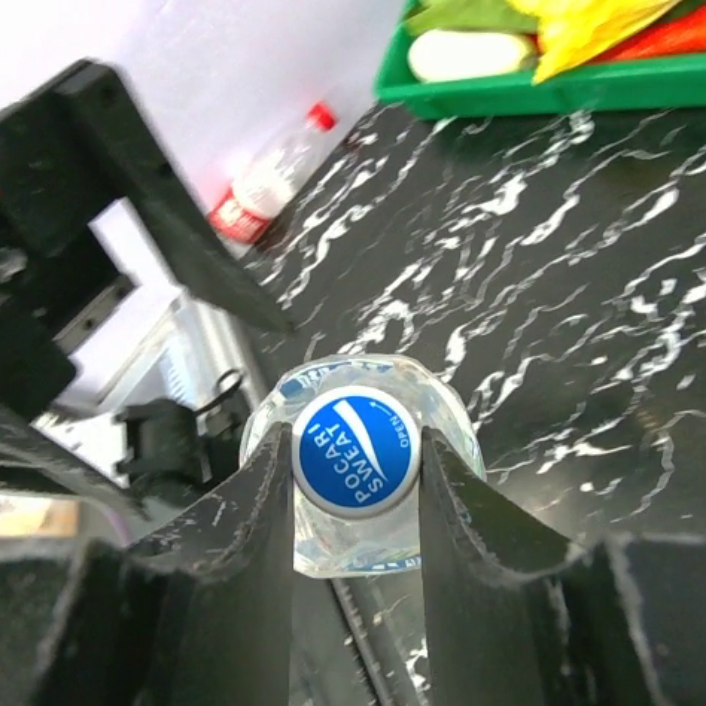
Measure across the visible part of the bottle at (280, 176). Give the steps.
Actual size ≈ 6.3 cm
Endpoints: (256, 155), (298, 191)
Size in the image = sqrt((298 - 256)^2 + (191 - 155)^2) = 55 px
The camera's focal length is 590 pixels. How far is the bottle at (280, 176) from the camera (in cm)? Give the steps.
Depth = focal length * actual size / size in the image = 590 * 6.3 / 55 = 67.6 cm
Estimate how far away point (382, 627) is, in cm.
47.4
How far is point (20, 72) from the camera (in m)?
0.545
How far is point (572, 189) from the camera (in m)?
0.470
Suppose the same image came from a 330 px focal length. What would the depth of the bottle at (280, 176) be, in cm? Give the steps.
Depth = focal length * actual size / size in the image = 330 * 6.3 / 55 = 37.8 cm
